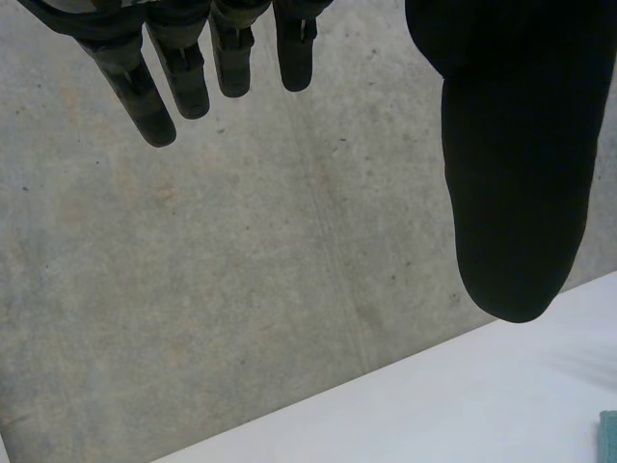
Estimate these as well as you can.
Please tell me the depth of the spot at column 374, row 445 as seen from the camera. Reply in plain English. Approximately 488 mm.
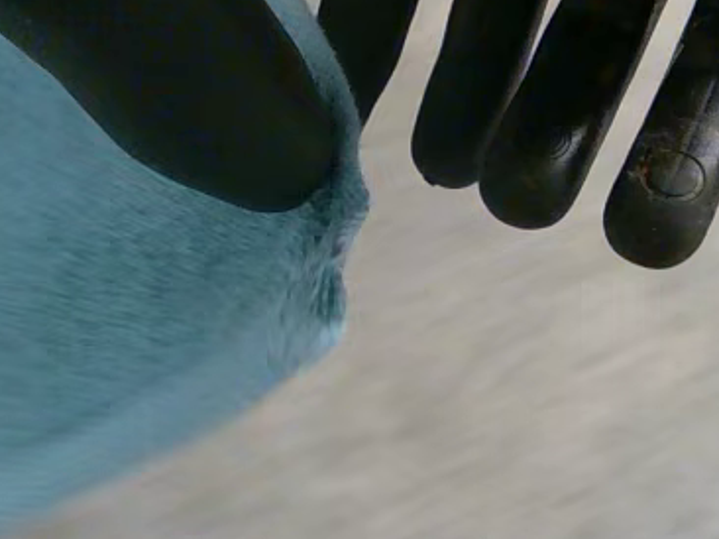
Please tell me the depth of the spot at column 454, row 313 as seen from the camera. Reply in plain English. Approximately 537 mm.
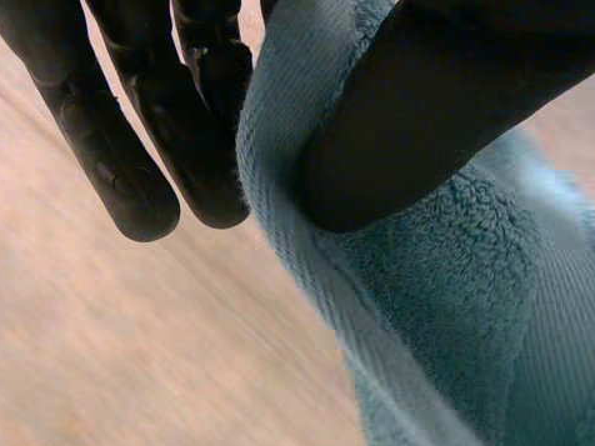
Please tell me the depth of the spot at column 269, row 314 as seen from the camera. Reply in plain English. Approximately 685 mm.
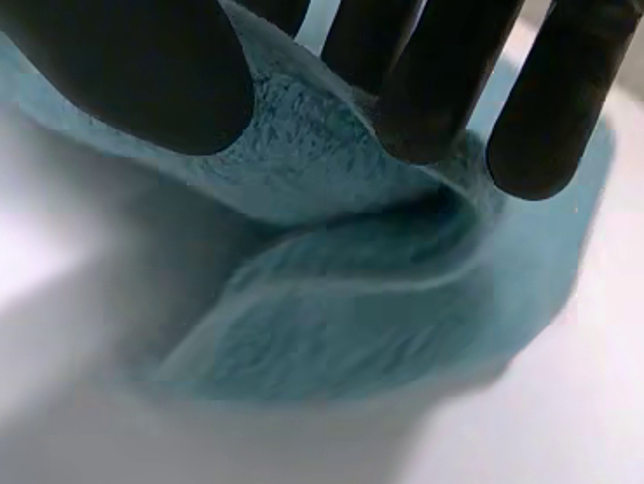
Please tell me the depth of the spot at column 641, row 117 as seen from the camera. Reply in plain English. Approximately 517 mm.
